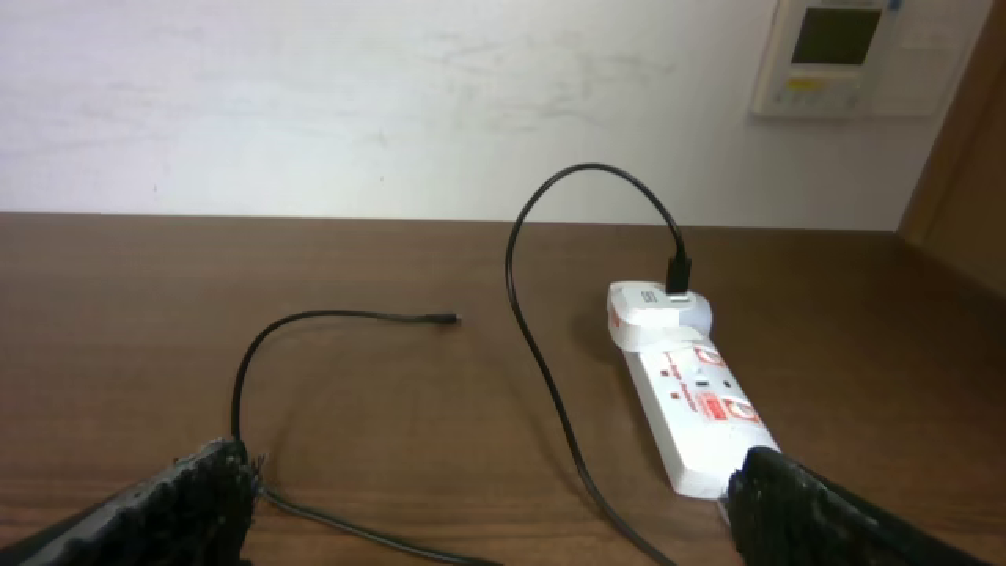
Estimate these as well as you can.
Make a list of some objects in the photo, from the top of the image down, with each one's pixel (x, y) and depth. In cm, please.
1. white wall thermostat: [822, 58]; 54.4 cm
2. white power strip: [703, 425]; 31.1 cm

